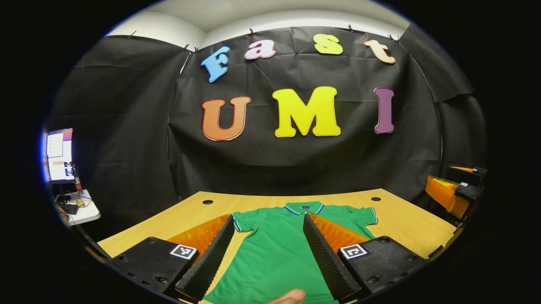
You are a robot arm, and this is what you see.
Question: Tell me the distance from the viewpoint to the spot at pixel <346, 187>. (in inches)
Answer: ~24.5 inches.

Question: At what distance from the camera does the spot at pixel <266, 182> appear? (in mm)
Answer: ~696 millimeters.

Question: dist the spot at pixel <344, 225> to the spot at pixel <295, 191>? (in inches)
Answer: ~14.4 inches.

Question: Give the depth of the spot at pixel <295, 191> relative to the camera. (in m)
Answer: ~0.676 meters.

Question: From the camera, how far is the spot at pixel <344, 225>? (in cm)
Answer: ~32.7 centimeters.

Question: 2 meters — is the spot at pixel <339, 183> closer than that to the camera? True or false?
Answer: True.

